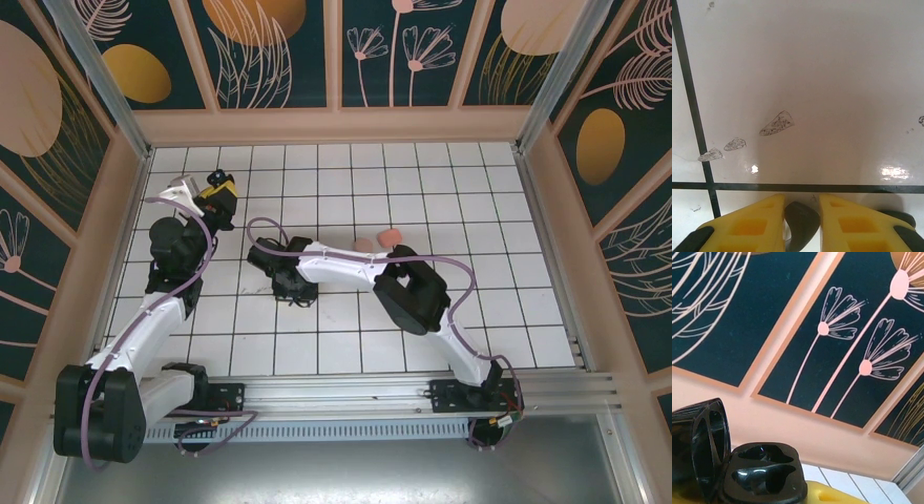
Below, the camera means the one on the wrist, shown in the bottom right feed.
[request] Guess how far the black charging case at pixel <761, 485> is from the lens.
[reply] Around 7.6 cm
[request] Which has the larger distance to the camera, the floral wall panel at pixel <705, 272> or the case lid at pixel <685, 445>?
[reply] The floral wall panel
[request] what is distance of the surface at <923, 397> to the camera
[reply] Around 80.2 cm
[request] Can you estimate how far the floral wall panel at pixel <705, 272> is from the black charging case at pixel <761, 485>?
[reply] Around 42.6 cm
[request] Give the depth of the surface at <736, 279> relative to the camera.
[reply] Around 46.7 cm
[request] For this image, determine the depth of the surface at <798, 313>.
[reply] Around 54.0 cm
